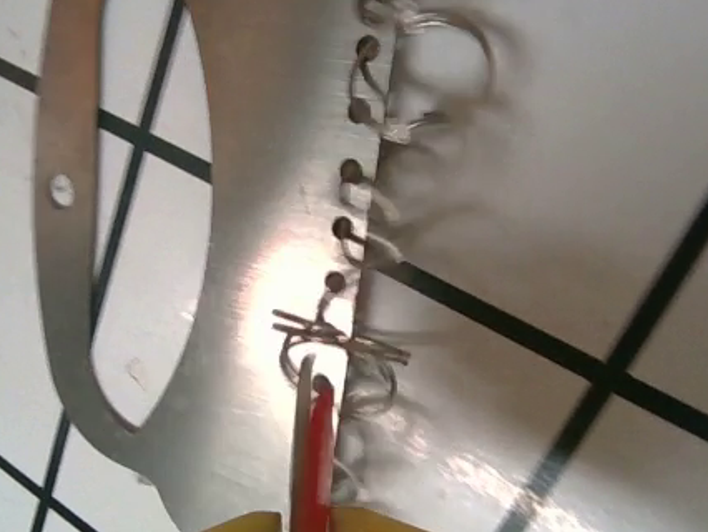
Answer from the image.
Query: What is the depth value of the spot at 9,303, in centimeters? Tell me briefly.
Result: 15.7 centimeters or so.
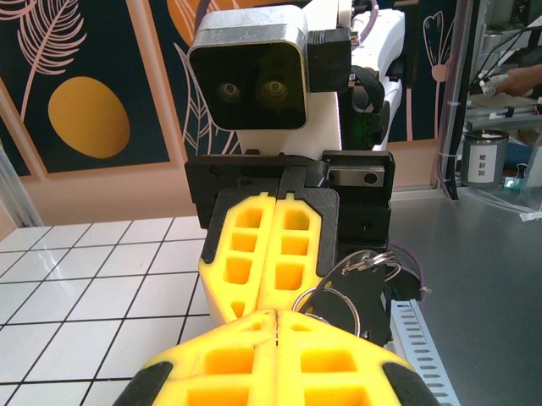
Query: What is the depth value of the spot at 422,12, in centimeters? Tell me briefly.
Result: 60.4 centimeters or so.
